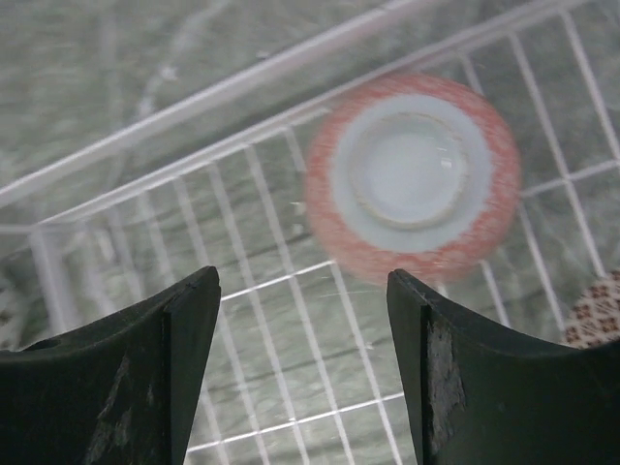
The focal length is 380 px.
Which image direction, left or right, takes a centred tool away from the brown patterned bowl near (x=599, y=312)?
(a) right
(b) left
b
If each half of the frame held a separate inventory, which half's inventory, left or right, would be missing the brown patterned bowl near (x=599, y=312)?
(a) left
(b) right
a
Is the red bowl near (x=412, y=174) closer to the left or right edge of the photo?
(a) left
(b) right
b
